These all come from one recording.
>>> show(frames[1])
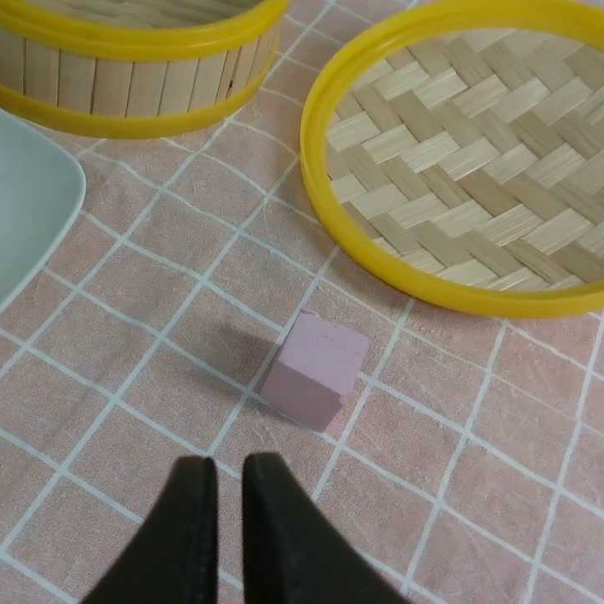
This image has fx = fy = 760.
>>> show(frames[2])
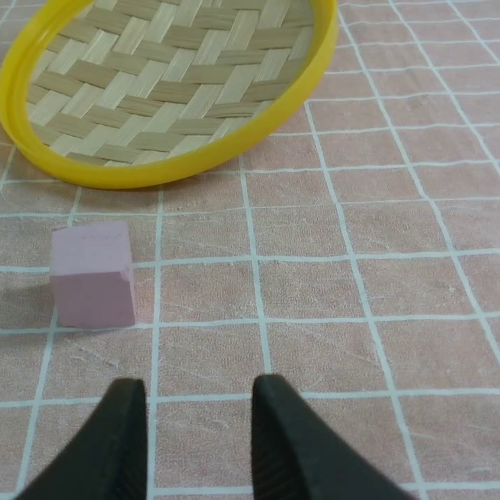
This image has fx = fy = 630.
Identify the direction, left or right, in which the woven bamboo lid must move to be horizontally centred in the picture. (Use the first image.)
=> left
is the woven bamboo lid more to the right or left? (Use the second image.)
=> left
